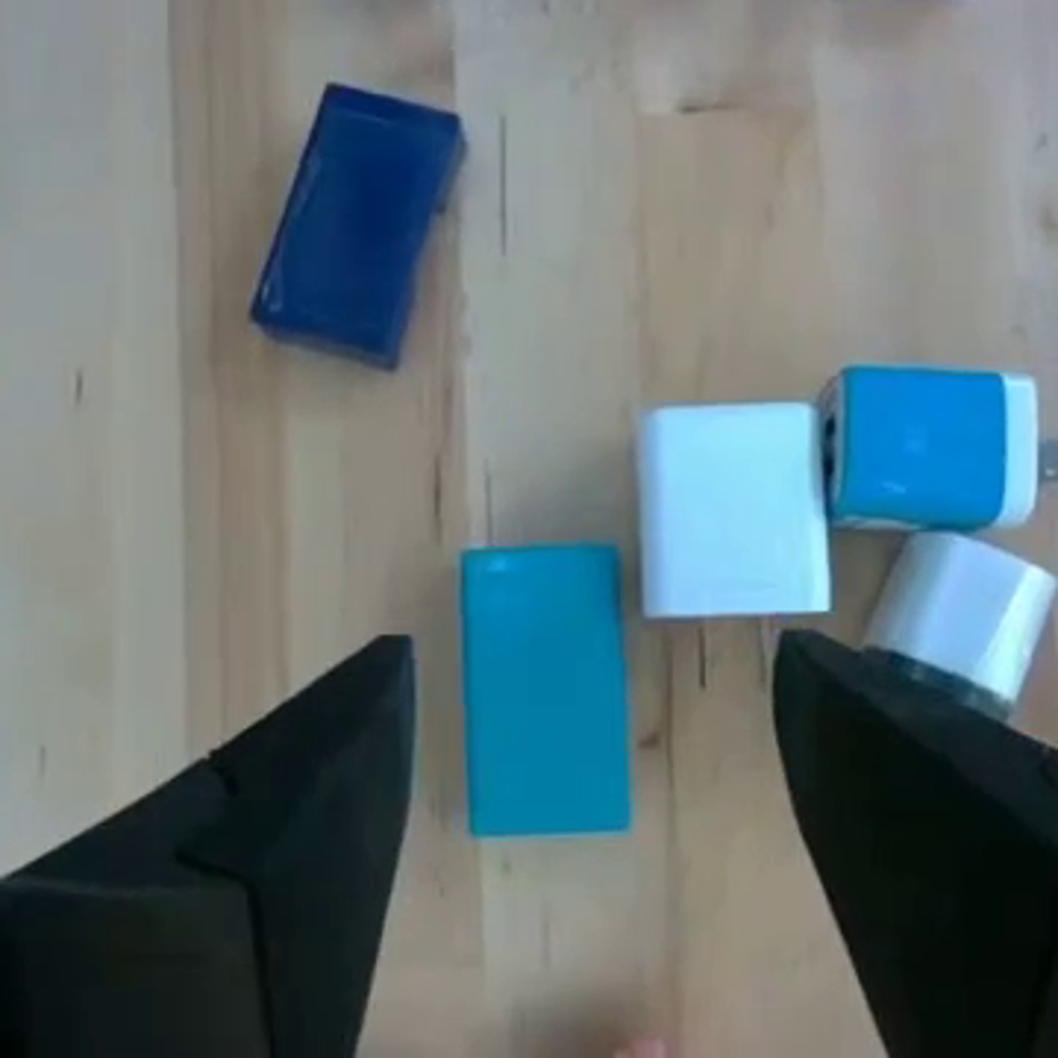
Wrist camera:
(1) Imagine sliding the white cylinder at (x=968, y=612) to where the teal block at (x=548, y=692) is: how far left/right, up/down and forward/back does it go, by the camera's axes? (in cm) No need to be exact.
Solution: left 8 centimetres / down 2 centimetres / forward 2 centimetres
(2) Given the white cube at (x=730, y=506), is the dark blue-purple block at (x=357, y=218) down or up from it in the picture?
Solution: up
(3) Going by the photo, to move the white cube at (x=730, y=506) to where the teal block at (x=548, y=692) is, would you go right or left?
Solution: left
(4) Is the blue plug block at (x=930, y=445) on the right-hand or left-hand side of the white cube at (x=730, y=506) in this picture?
Solution: right
